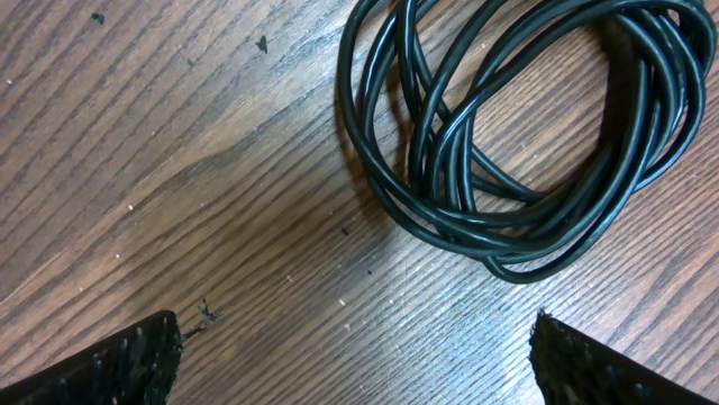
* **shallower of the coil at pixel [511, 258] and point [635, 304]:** The coil at pixel [511, 258]
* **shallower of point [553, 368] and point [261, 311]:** Point [553, 368]
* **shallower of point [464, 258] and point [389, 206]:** Point [389, 206]
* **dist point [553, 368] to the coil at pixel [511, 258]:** 2.0 inches
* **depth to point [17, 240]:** 5.3 inches
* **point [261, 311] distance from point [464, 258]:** 3.3 inches
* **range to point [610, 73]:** 5.6 inches
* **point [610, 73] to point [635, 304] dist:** 3.8 inches
